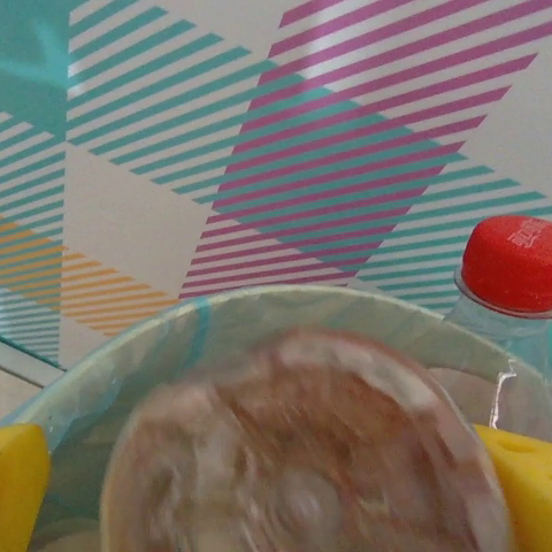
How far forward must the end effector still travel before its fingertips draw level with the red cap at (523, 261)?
4.6 centimeters
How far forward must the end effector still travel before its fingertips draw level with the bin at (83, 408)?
3.4 centimeters
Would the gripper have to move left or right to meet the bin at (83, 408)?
left
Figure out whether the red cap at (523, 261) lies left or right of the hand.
right
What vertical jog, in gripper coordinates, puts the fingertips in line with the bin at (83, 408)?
down 2.1 centimeters
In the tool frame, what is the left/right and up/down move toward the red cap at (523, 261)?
right 7.9 centimeters, then up 2.2 centimeters
